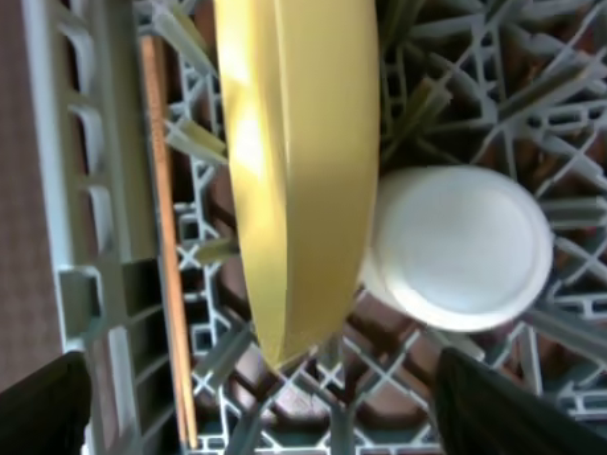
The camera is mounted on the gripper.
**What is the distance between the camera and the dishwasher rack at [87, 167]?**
around 20.1 centimeters

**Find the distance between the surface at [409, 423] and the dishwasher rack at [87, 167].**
around 23.2 centimeters

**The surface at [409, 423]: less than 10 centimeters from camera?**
no

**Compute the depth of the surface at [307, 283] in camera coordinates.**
around 9.9 centimeters

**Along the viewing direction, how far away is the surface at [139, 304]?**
around 22.7 centimeters

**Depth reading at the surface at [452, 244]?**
around 15.6 centimeters

